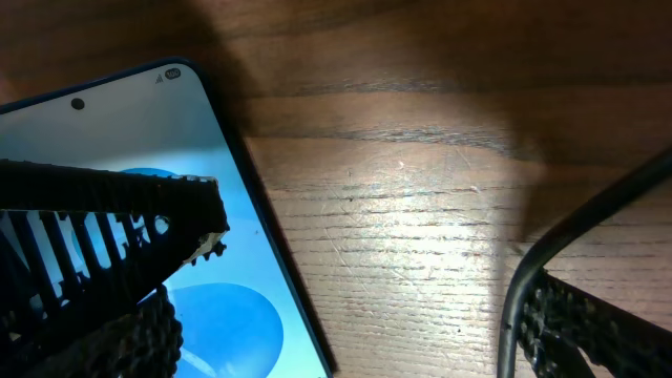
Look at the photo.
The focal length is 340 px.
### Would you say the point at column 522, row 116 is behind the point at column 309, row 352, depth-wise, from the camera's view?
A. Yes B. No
B

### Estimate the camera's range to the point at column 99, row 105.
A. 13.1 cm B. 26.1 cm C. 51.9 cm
A

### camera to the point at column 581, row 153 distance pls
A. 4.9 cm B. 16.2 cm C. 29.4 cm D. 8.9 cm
D

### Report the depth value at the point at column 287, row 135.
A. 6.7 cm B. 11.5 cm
B

